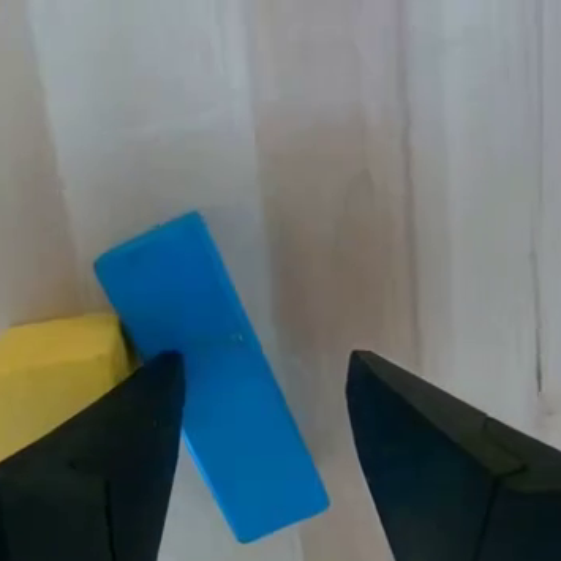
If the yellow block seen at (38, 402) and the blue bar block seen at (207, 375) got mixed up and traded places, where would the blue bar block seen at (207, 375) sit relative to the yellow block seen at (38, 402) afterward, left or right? Left.
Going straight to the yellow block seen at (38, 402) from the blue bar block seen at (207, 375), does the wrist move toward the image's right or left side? Left.
